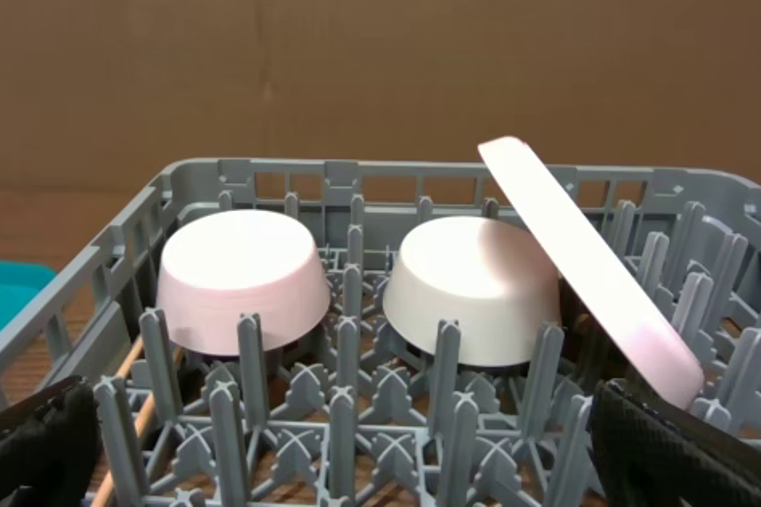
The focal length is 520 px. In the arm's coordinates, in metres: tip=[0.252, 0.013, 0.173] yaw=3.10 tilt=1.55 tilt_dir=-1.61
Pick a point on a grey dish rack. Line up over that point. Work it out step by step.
Grey dish rack: at (465, 435)
Spot straight below the gripper: below the image
Gap right in the image ≈ 0.054 m
Gap up in the image ≈ 0.097 m
Image right, in the arm's axes = (cos(yaw), sin(yaw)) = (cos(3.10), sin(3.10)) = (-0.999, 0.042)
Image up, in the arm's axes = (-sin(yaw), cos(yaw)) = (-0.042, -0.999)
Move = gap right × image right + gap up × image up = 0.054 × (-0.999, 0.042) + 0.097 × (-0.042, -0.999) = (-0.058, -0.095) m
Target = tip + move = (0.252, 0.013) + (-0.058, -0.095) = (0.194, -0.082) m
Distance to move = √((-0.058)² + (-0.095)²) = 0.111 m
Lined up to begin with (within 0.02 m)? 0.111 ≥ 0.02, so no
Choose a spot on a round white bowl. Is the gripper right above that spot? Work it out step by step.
Round white bowl: at (475, 279)
Spot straight below the gripper: below the image
Gap right in the image ≈ 0.076 m
Gap up in the image ≈ 0.191 m
Image right, in the arm's axes = (cos(yaw), sin(yaw)) = (cos(3.10), sin(3.10)) = (-0.999, 0.042)
Image up, in the arm's axes = (-sin(yaw), cos(yaw)) = (-0.042, -0.999)
Move = gap right × image right + gap up × image up = 0.076 × (-0.999, 0.042) + 0.191 × (-0.042, -0.999) = (-0.084, -0.188) m
Target = tip + move = (0.252, 0.013) + (-0.084, -0.188) = (0.168, -0.175) m
Distance to move = √((-0.084)² + (-0.188)²) = 0.206 m
Lined up (within 0.02 m)? 0.206 ≥ 0.02, so no
